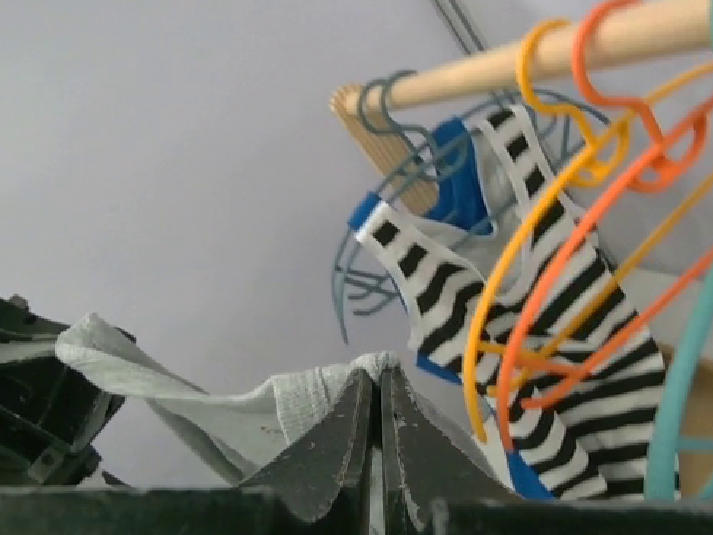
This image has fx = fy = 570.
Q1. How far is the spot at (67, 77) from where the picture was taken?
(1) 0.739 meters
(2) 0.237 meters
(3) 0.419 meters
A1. 1

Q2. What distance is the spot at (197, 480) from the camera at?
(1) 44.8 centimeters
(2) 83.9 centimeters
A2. 2

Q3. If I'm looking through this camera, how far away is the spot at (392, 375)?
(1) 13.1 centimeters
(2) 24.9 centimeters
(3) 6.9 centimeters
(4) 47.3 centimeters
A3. 1

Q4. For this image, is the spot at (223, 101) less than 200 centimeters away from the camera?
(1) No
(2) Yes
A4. 2

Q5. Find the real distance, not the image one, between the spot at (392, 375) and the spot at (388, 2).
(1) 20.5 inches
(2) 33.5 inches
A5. 2

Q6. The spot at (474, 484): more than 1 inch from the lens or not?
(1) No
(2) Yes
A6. 2

